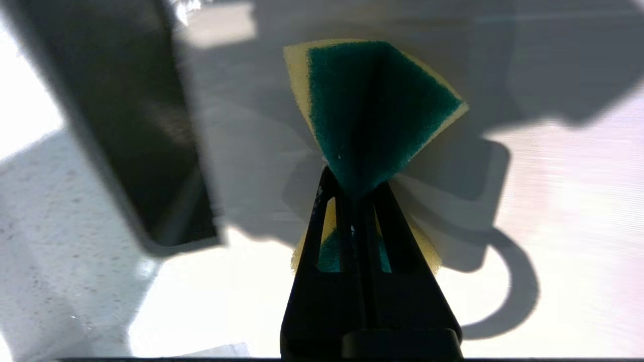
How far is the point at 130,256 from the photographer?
0.232 meters

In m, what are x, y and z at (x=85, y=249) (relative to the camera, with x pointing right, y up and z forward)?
(-0.164, -0.044, 0.225)

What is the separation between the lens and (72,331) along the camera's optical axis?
0.843ft

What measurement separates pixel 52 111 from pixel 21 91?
1.6 cm

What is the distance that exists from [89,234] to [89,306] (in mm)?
68

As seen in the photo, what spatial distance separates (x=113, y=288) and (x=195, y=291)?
59 millimetres

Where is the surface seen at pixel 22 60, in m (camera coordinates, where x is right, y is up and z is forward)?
(-0.159, 0.067, 0.172)

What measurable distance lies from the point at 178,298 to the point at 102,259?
0.200 ft

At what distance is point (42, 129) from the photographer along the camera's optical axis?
18.8 centimetres

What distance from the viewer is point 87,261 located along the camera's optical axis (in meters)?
0.230

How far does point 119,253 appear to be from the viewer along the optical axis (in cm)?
23.0

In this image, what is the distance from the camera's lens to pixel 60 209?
0.211 metres

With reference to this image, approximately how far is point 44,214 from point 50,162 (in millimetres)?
40

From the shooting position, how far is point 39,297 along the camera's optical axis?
0.240 m

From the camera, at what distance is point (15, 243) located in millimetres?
219

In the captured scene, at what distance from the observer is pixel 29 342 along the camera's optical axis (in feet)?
0.844

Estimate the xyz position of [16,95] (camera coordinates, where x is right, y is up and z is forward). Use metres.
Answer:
(-0.169, 0.050, 0.179)

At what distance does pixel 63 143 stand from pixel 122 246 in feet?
0.254
